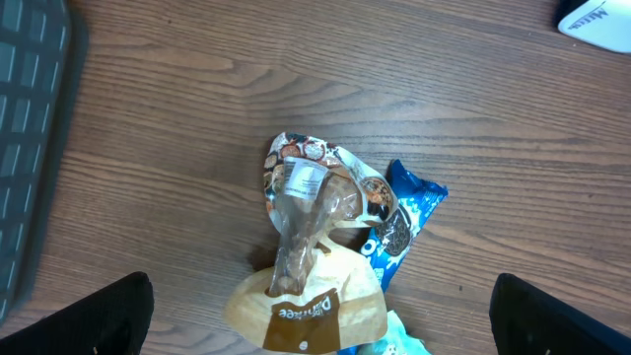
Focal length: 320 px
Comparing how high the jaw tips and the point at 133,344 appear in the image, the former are higher.
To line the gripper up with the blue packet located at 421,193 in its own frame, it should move 10 cm right and 7 cm down.
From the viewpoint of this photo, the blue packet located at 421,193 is 30 cm away.
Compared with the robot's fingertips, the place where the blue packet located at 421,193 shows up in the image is higher.
